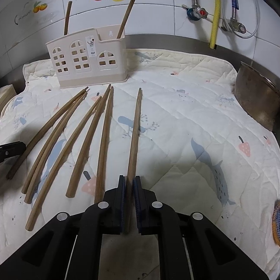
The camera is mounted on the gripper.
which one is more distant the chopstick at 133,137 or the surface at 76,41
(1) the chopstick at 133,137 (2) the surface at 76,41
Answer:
2
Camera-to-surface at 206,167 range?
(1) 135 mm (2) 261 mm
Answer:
1
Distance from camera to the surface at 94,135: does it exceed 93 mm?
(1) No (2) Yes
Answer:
2
